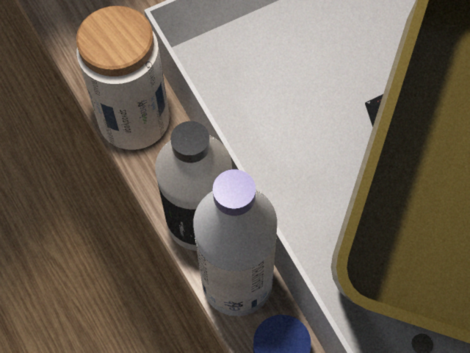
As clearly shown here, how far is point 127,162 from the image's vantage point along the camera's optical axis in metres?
0.828

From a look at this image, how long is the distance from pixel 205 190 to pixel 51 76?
101.9 cm

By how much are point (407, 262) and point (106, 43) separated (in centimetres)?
31.5

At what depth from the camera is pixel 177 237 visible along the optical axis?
77.5 centimetres

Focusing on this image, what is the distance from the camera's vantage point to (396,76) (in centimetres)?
66.0

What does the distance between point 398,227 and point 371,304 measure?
10.7cm

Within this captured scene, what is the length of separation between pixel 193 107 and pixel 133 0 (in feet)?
0.587

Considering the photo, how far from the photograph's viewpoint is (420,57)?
2.439 ft

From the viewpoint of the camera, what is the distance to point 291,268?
71.8cm

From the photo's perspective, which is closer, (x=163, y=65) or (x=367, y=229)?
(x=367, y=229)

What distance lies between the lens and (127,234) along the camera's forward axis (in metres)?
1.484

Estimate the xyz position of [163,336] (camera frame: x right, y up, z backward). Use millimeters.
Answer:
(-118, -263, -1405)

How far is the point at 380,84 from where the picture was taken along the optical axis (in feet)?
2.821

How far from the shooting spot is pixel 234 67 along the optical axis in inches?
34.29

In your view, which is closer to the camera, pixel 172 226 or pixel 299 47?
pixel 172 226

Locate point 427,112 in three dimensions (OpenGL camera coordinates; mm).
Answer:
(167, 55, -738)

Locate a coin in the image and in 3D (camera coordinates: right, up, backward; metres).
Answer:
[421, 343], at (0.163, -0.145, -0.742)

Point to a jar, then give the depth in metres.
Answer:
(123, 76), 0.719 metres
